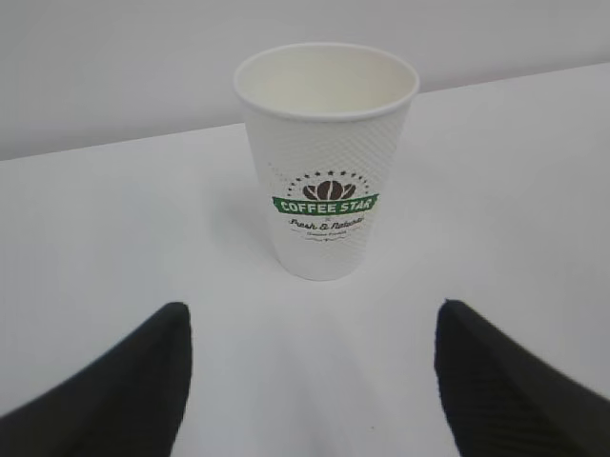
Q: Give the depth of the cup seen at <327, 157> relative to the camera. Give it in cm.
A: Depth: 22.3 centimetres.
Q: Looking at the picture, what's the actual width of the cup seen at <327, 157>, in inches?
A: My estimate is 3.2 inches.
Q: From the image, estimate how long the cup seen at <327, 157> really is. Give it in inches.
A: 4.9 inches or so.
